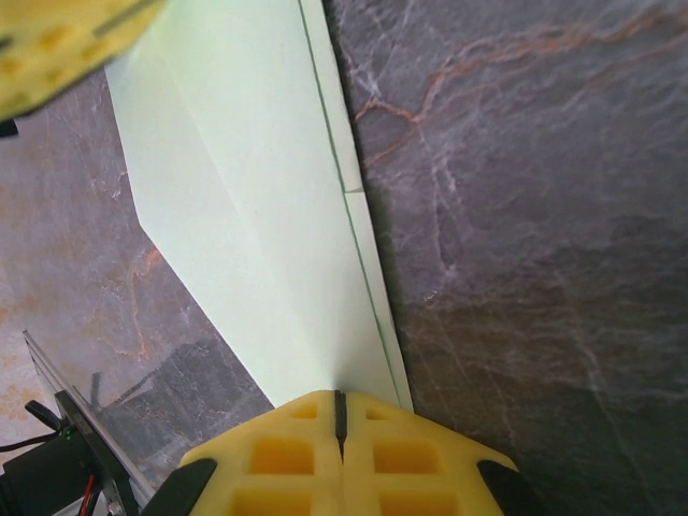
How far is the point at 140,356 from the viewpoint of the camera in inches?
7.99

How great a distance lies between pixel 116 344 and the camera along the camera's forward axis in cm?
23.2

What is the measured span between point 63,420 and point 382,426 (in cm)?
48.5

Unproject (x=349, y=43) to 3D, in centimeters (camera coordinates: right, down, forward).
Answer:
(0.0, -3.3, 6.5)

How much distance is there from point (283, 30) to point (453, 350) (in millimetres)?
62

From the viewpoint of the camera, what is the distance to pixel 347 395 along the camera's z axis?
0.086 meters

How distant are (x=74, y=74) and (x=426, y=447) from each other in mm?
121

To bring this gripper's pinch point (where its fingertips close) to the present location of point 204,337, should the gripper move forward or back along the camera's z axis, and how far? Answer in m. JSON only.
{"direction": "forward", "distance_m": 0.046}

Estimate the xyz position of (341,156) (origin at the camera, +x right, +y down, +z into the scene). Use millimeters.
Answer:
(-1, -17, 73)

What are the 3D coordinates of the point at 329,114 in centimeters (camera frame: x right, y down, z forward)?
(-0.3, -2.4, 7.2)

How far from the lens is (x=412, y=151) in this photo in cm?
6.3

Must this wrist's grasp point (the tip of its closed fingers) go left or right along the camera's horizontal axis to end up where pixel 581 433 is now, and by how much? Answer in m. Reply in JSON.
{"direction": "right", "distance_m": 0.032}

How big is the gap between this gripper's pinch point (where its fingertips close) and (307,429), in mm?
23

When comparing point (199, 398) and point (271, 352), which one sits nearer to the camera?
point (271, 352)

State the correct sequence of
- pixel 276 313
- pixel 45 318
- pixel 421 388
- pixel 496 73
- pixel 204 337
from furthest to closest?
pixel 45 318 → pixel 204 337 → pixel 276 313 → pixel 421 388 → pixel 496 73

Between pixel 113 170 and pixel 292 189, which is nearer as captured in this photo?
pixel 292 189

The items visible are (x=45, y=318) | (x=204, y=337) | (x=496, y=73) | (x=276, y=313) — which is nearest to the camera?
(x=496, y=73)

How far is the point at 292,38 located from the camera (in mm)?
72

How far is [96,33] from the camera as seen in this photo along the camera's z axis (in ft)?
0.303

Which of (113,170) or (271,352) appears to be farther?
(113,170)

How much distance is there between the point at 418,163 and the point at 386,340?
0.034 metres

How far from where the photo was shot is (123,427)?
290mm

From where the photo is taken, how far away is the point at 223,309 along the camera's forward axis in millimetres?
123

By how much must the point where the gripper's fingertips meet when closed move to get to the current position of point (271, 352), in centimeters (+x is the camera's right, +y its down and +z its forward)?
(-2.1, -0.9, 1.8)

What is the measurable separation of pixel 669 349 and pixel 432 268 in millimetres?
31

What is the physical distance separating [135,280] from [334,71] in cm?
14.2

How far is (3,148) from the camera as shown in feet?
0.982
